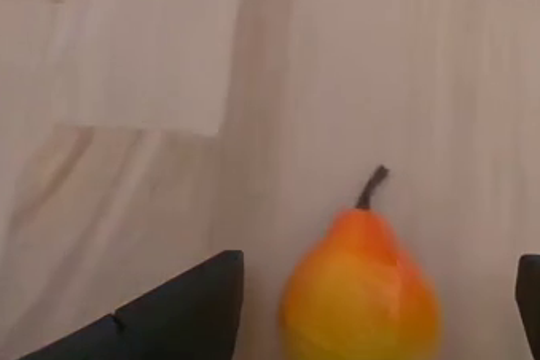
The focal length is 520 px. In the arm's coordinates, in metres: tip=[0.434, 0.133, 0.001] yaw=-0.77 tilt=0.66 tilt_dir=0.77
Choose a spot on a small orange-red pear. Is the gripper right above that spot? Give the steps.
Small orange-red pear: at (360, 301)
Where the gripper would land: (391, 271)
Error right in the image: about -0.007 m
Error up in the image: about -0.008 m
Image right, in the arm's axes = (cos(yaw), sin(yaw)) = (cos(-0.77), sin(-0.77)) = (0.718, -0.696)
Image up, in the arm's axes = (-sin(yaw), cos(yaw)) = (0.696, 0.718)
Move = error right * image right + error up * image up = -0.007 * (0.718, -0.696) + (-0.008) * (0.696, 0.718) = (-0.011, -0.001) m
Goal = tip + move = (0.434, 0.133) + (-0.011, -0.001) = (0.423, 0.132) m
Length of the move = sqrt((-0.011)^2 + (-0.001)^2) = 0.011 m
Lined up (within 0.02 m)? 0.011 < 0.02, so yes
